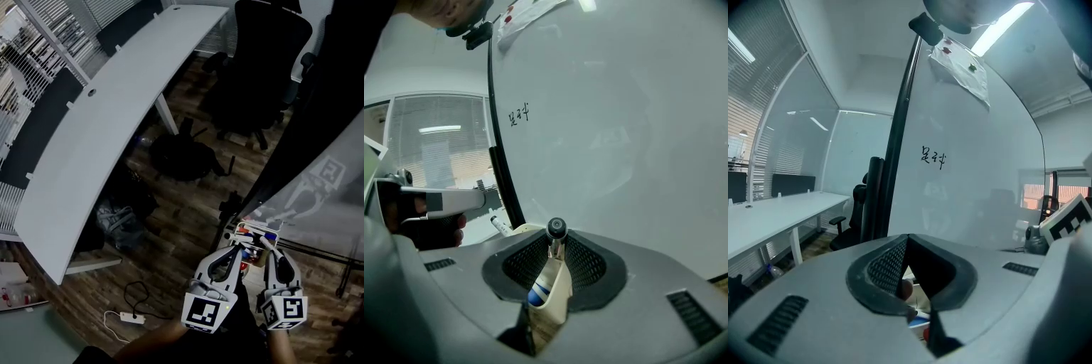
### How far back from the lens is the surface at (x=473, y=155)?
121.4 cm.

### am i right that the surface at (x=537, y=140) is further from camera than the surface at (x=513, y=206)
No.

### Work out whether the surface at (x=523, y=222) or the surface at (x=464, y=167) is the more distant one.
The surface at (x=464, y=167).

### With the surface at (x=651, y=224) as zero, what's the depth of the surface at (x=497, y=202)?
124.6 cm.

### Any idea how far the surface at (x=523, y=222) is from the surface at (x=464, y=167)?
133.6 cm.

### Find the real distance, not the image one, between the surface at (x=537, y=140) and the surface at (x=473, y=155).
142.0 cm.

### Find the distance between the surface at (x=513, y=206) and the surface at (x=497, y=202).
126.3 cm.

